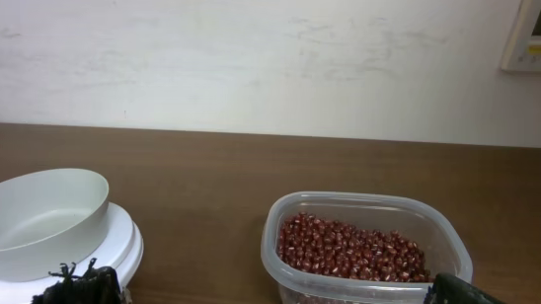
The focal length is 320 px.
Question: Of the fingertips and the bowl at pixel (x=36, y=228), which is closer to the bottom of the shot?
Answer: the fingertips

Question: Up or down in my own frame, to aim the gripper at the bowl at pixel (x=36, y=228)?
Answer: down

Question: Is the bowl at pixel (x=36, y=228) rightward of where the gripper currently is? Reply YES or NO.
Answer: NO

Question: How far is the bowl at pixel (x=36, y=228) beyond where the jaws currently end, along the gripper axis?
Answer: about 7.3 inches

